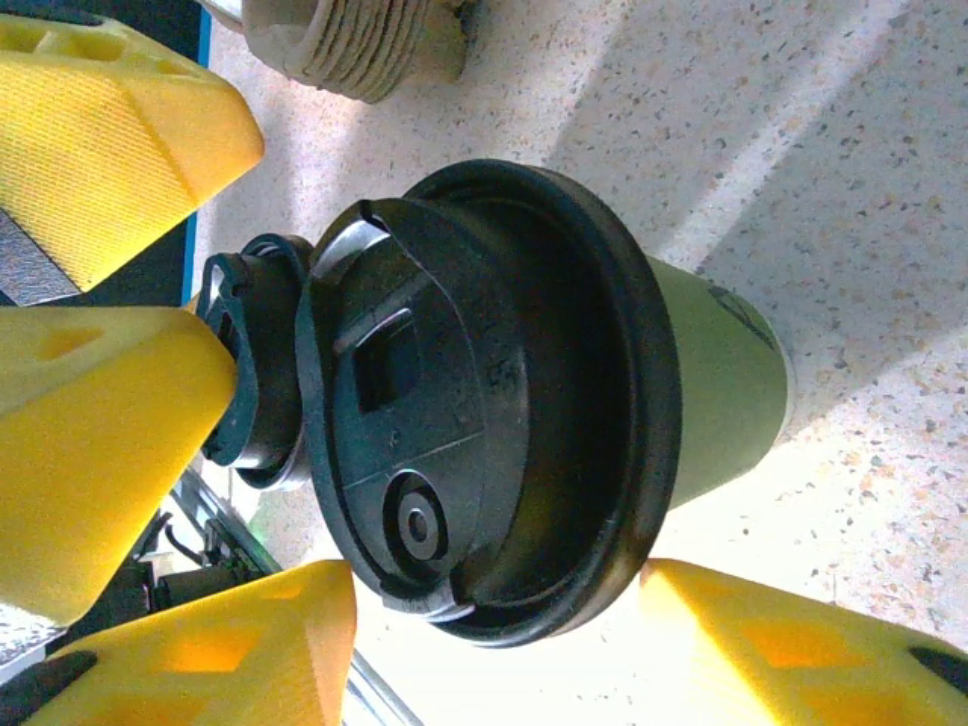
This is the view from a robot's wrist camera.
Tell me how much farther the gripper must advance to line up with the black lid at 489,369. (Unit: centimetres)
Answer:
0.6 cm
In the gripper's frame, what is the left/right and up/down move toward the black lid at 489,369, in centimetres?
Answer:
Left 0.1 cm, up 3.6 cm
